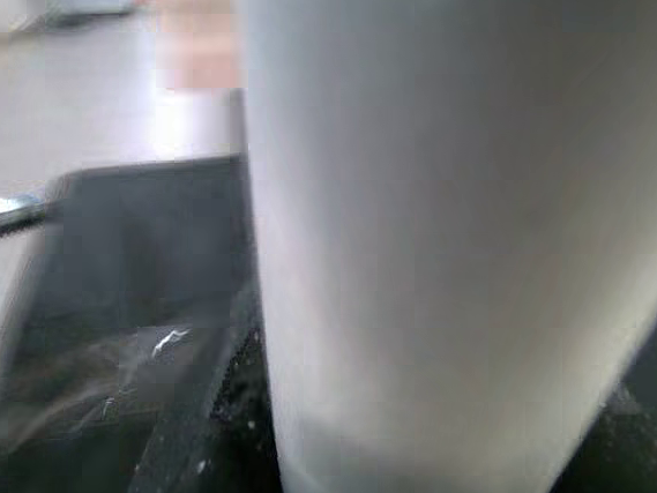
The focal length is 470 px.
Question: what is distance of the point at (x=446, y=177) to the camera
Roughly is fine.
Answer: approx. 4cm

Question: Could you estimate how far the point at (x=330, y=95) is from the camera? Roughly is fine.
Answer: approx. 4cm

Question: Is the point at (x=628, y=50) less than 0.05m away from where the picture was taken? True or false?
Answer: true

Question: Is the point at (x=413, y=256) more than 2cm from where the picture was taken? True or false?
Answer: true

